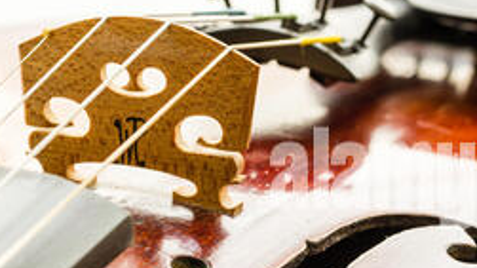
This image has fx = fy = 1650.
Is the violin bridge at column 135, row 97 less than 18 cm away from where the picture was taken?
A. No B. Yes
A.
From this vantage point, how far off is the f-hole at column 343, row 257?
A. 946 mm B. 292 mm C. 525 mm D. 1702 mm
B.
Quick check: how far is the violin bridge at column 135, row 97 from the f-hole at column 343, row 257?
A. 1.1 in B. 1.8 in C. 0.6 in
B.
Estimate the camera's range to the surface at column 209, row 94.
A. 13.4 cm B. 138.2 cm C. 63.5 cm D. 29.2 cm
D.
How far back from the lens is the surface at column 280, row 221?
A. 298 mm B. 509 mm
A.
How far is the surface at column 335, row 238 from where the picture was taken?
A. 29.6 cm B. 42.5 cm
A.
